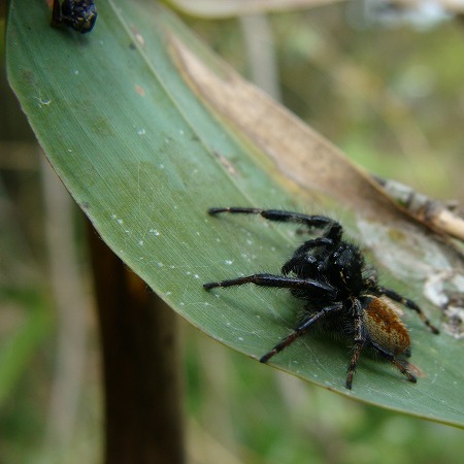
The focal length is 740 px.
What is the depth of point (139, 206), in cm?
4.1
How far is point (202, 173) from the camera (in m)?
0.047
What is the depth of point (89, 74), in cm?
4.3
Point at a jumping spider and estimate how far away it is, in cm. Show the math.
Position in the image: (334, 292)
Edge pixels: (223, 207), (415, 376)
Size in pixels = sqrt((415 - 223)^2 + (376 - 207)^2) = 256 px
Real size ≈ 1.8 cm
Distance = focal length * real size / size in pixels = 740 * 1.8 / 256 = 5.2 cm
